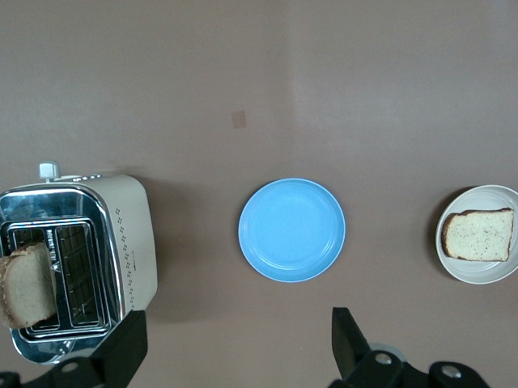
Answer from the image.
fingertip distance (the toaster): 0.32 metres
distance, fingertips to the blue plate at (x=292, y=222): 0.43 metres
